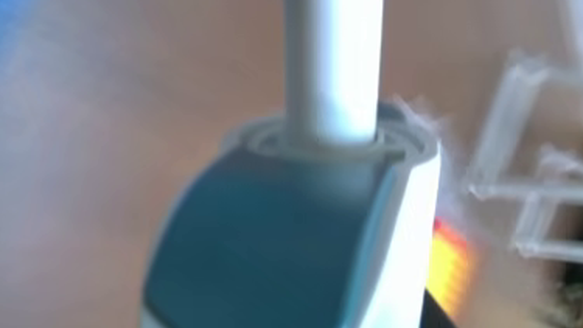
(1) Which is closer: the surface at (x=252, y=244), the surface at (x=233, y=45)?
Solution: The surface at (x=252, y=244)
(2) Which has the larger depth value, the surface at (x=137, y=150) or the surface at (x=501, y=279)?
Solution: The surface at (x=501, y=279)
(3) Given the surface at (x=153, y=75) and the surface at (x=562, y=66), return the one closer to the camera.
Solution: The surface at (x=153, y=75)
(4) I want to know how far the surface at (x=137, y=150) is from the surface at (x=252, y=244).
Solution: About 7.0in
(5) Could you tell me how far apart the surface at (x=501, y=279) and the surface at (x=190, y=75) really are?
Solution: About 25.6in
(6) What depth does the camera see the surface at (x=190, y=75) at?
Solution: About 9.1in
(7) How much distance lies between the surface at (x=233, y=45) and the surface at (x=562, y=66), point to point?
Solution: About 24.3in
